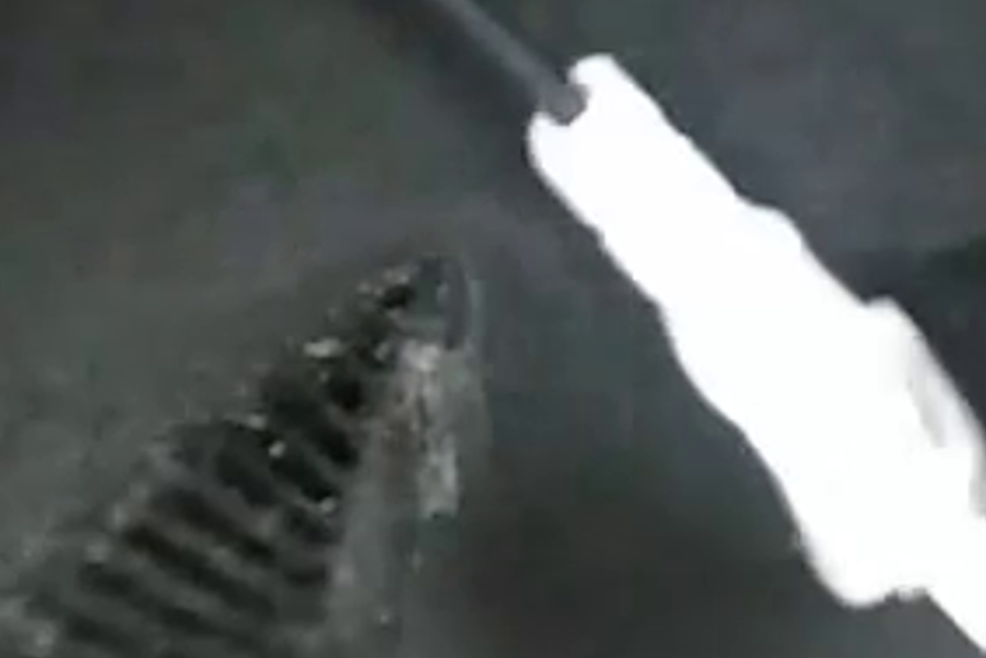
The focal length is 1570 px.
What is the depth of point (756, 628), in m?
0.134
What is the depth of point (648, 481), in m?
0.127
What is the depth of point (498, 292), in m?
0.119
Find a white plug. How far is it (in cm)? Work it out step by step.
Position in the image: (830, 383)
Endpoints: (718, 405), (867, 301)
Size in the image = sqrt((867 - 718)^2 + (405 - 301)^2) = 182 px
Physical size ≈ 1.4 cm
Distance = focal length * physical size / size in the image = 1570 * 1.4 / 182 = 12.1 cm
